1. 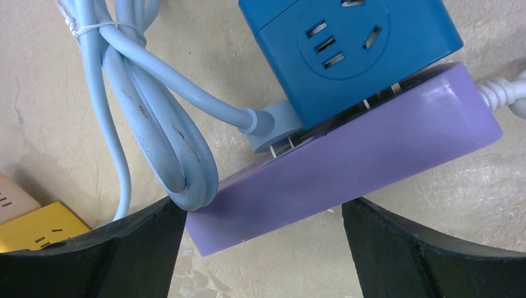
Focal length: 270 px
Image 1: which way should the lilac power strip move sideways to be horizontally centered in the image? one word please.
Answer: left
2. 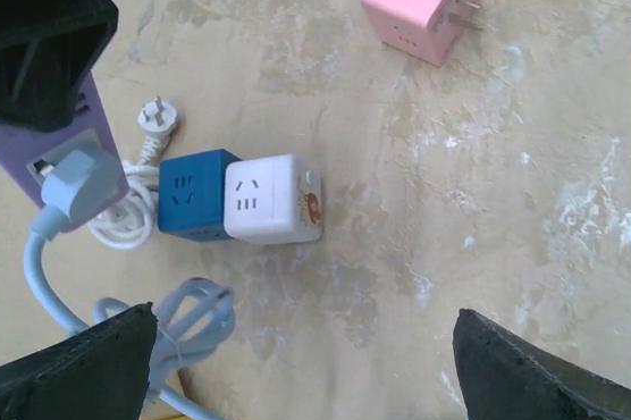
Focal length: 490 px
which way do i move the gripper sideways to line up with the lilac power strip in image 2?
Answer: left
